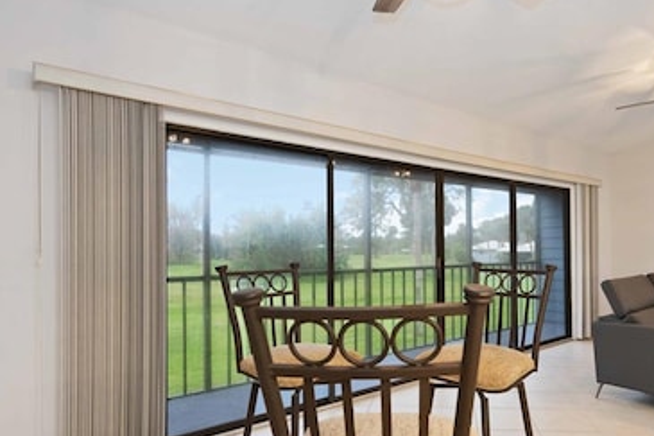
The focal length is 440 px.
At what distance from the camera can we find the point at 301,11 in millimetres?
2610

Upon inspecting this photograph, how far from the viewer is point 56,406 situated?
93.0 inches

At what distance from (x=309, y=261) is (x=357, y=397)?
3.68 ft

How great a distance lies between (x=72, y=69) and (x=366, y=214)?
2.00 m

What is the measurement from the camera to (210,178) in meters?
3.00

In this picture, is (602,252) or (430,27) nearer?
(430,27)

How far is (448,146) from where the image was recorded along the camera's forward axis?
387 centimetres

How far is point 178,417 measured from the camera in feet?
9.80

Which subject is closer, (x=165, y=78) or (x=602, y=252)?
(x=165, y=78)

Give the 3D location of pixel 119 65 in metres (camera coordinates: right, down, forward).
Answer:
(-1.00, -0.76, 2.58)

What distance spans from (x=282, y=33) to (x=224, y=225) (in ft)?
4.02

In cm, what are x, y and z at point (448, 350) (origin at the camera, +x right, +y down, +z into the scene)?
(41, 44, 137)

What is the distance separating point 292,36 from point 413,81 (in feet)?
3.42

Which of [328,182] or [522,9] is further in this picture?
[328,182]

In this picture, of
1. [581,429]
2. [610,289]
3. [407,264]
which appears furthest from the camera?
[407,264]

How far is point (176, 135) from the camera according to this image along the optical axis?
2.86 m

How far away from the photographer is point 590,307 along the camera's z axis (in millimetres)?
4903

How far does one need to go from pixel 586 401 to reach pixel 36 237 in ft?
11.7

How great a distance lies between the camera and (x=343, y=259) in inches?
134

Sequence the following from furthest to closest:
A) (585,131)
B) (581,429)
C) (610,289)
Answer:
(585,131), (610,289), (581,429)

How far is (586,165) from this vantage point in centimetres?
514

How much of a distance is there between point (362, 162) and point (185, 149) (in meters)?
1.28

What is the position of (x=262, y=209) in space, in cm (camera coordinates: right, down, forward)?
(-39, -5, 313)
